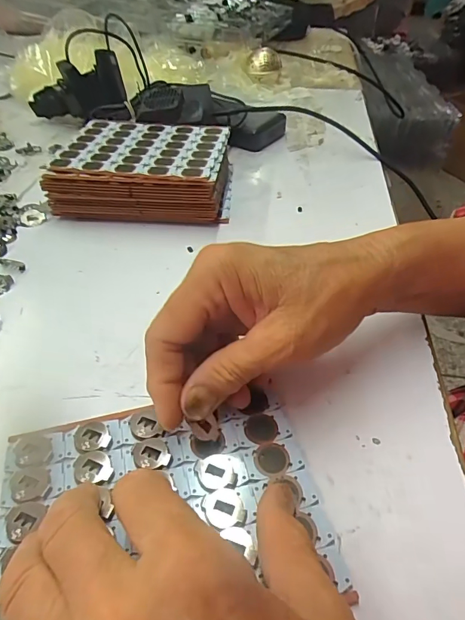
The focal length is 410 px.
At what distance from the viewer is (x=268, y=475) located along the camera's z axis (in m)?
0.21

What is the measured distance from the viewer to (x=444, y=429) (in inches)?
9.14

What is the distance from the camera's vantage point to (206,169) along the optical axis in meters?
0.36

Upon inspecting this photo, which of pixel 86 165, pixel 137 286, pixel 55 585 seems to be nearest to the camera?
pixel 55 585

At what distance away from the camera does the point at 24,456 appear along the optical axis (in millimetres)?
216

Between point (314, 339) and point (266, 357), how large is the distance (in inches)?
0.95

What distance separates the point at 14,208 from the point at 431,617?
434mm

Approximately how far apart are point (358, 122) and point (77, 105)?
362mm

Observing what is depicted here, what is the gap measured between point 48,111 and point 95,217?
270 mm

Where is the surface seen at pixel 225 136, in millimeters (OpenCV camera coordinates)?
(-7, -171, 408)

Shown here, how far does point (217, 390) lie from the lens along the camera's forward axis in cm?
20.8

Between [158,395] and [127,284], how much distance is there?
5.52 inches

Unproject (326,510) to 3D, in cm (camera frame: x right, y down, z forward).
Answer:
(4.5, 9.7, 20.0)

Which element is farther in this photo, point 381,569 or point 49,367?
point 49,367

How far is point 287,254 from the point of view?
20.1 cm

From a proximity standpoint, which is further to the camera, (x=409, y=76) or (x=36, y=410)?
(x=409, y=76)

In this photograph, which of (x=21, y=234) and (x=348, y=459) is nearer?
(x=348, y=459)

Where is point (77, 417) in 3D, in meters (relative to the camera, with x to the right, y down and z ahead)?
(-0.088, 0.061, 0.236)

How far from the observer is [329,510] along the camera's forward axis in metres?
0.20

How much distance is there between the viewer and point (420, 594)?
0.18 meters

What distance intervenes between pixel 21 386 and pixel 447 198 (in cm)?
204.3

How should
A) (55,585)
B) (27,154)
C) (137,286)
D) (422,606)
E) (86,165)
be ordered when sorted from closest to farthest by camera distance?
1. (55,585)
2. (422,606)
3. (137,286)
4. (86,165)
5. (27,154)

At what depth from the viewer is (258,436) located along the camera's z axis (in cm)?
22.7
